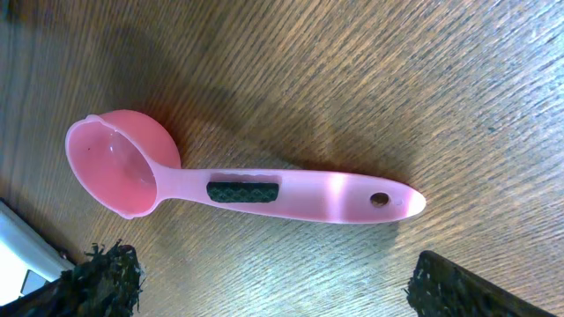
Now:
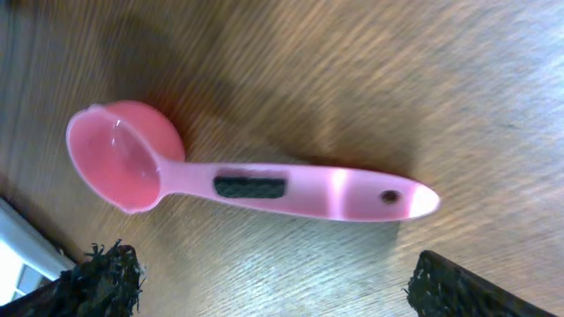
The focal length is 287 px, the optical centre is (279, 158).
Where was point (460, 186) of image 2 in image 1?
[448, 188]
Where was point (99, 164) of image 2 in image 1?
[97, 171]
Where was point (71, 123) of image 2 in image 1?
[70, 132]
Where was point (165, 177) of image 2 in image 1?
[160, 183]
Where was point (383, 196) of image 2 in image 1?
[373, 199]
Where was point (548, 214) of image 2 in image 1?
[534, 214]
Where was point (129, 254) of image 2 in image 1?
on the gripper
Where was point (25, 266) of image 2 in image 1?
[28, 271]
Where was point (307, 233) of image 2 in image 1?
[302, 236]
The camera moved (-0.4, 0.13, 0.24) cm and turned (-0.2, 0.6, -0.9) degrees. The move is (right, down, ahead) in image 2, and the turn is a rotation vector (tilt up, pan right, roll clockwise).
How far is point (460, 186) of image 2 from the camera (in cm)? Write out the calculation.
In image 1: (448, 188)
Lens distortion: small
Corrected for the turn = (448, 188) rotated by (0.2, -0.6, 0.9) degrees = (443, 189)
Disparity in x = 443 - 460 = -17 px
Pixels from centre = 443 - 279 = 164 px
Depth = (focal length * move right - pixels from centre * move ahead) / disparity = (287 * (-0.4) - 164 * 0.24) / (-17) = (-114.8 - 39.36) / (-17) = -154.16 / (-17) = 9.1 cm
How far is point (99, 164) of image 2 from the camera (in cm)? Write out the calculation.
In image 1: (97, 171)
Lens distortion: small
Corrected for the turn = (97, 171) rotated by (0.2, -0.6, 0.9) degrees = (93, 167)
Disparity in x = 93 - 99 = -6 px, too small to triangulate
Depth ≈ 12.7 cm
